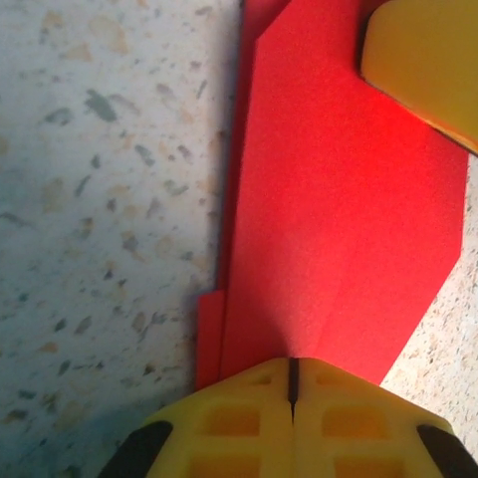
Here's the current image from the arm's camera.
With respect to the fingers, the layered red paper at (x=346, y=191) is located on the right.
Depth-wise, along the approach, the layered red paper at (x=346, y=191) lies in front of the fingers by 0.022 metres.
